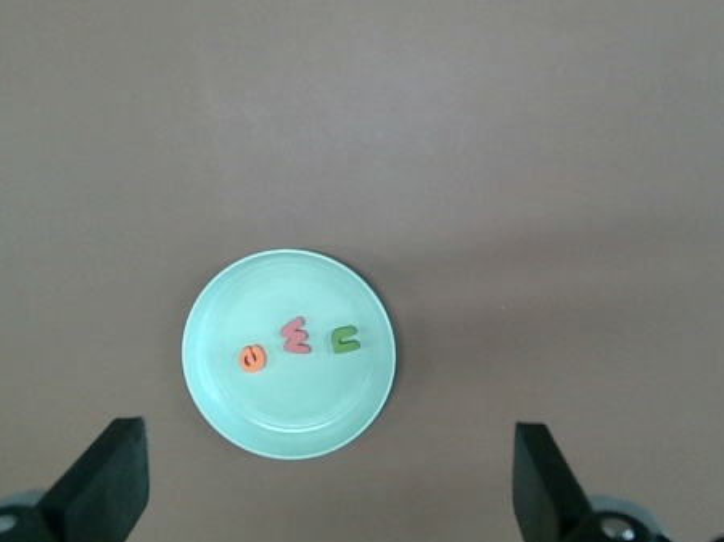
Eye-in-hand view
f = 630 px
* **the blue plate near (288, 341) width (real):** 19.6 cm.
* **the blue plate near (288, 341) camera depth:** 59.1 cm.
